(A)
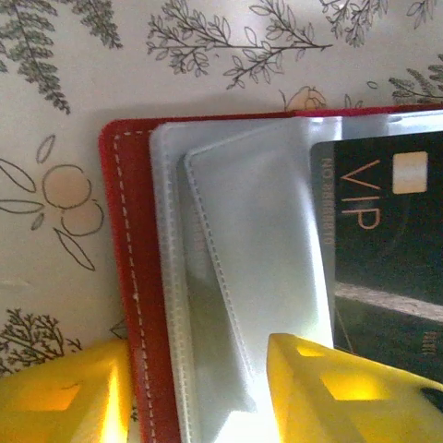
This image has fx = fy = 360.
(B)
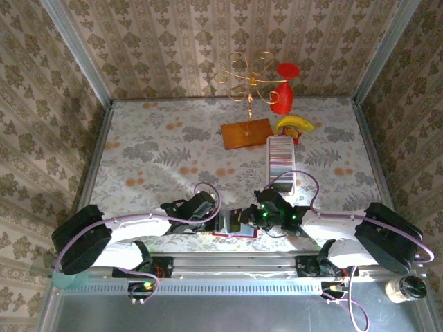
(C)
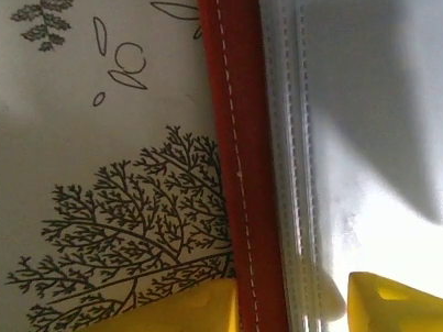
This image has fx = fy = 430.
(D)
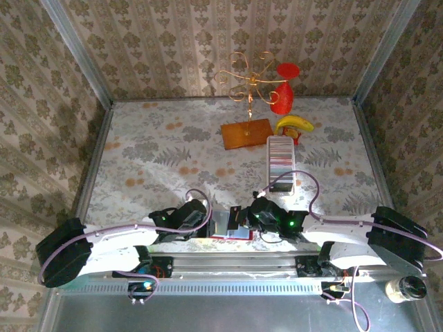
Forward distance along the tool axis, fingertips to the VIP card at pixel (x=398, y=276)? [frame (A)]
1.8 cm.
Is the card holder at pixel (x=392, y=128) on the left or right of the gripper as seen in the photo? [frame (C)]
Right.
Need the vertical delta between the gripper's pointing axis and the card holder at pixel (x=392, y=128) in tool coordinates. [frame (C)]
Up 3.3 cm.
